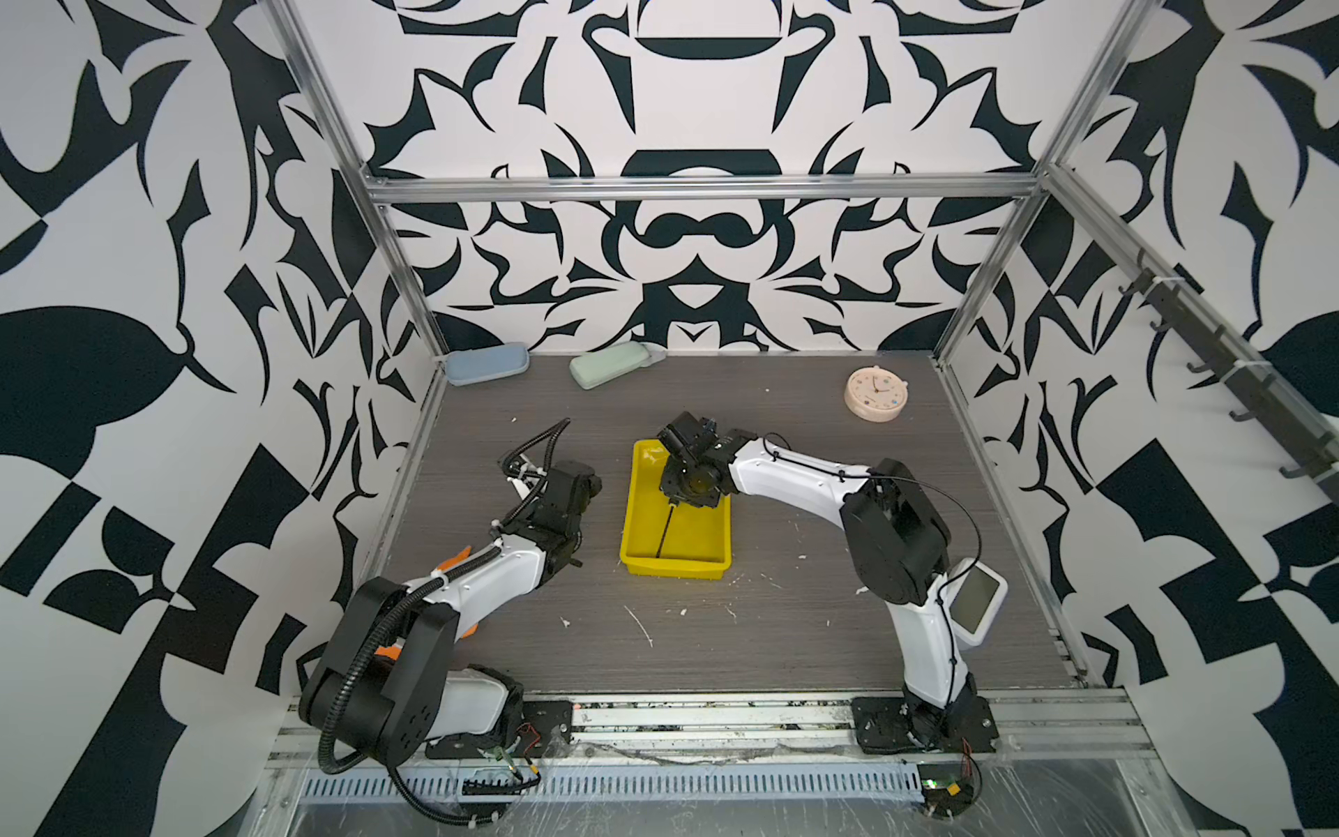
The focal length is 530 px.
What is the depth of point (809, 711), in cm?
77.8
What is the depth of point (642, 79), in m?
0.827
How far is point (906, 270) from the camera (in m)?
1.110
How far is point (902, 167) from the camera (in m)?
0.946
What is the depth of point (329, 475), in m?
0.887
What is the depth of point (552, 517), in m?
0.707
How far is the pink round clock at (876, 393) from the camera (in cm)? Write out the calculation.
Real span ≈ 13.0 cm
Edge pixels: (847, 379), (904, 407)
Span in pixels = √((904 − 847)² + (407 − 379)²) = 64 px
Depth = focal length × real span ÷ span in pixels = 530 × 13.0 ÷ 64 = 107.7 cm
